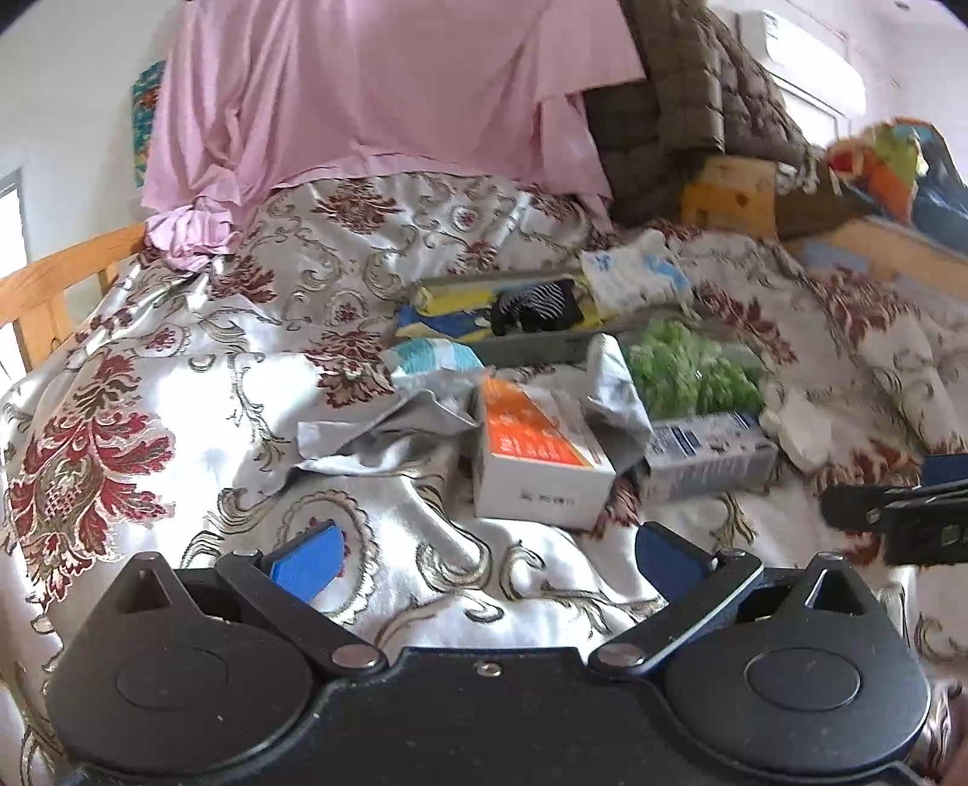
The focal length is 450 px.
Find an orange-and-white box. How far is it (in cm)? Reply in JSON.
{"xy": [533, 454], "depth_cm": 26.4}
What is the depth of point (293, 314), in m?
0.576
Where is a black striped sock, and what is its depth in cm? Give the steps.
Location: (536, 308)
Endpoints: (491, 318), (576, 301)
Size in pixels = √((576 - 491)² + (318 - 301)²) = 87 px
Real size ≈ 9.5 cm
Depth = focal length · real size / size in pixels = 450 · 9.5 / 87 = 49.1 cm
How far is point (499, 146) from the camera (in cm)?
101.4
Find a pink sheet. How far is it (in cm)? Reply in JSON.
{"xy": [376, 90], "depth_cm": 89.1}
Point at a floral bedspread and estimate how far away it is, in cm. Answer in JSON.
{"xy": [181, 387], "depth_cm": 27.0}
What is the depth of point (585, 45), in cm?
74.7
